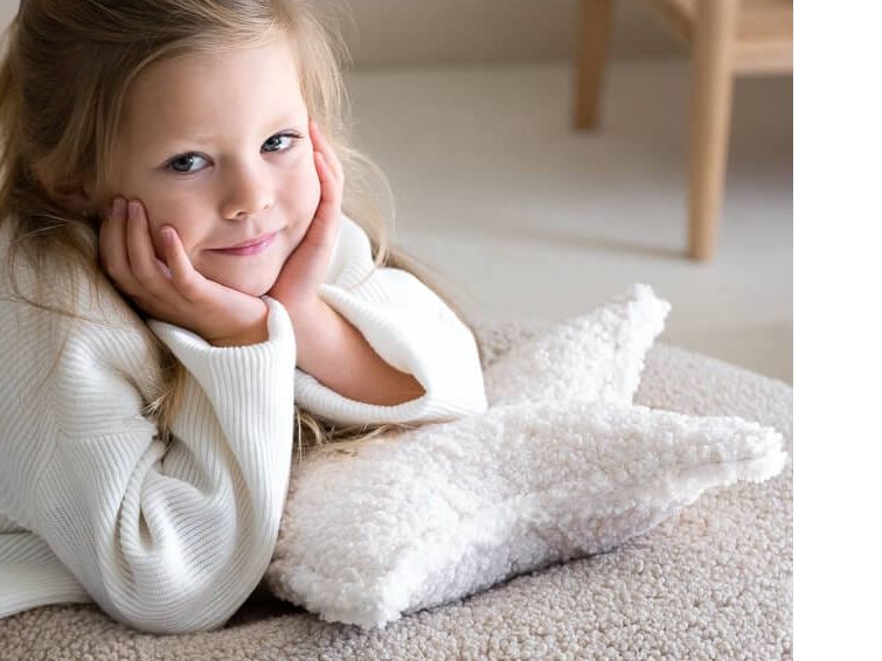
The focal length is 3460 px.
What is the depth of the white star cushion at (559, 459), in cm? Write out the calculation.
Edges: (300, 606), (736, 416)
Real span ≈ 29.1 cm
Span in the image = √((736 − 300)² + (606 − 416)²) = 476 px
Depth = focal length × real span / span in the image = 3460 × 29.1 / 476 = 211.5 cm
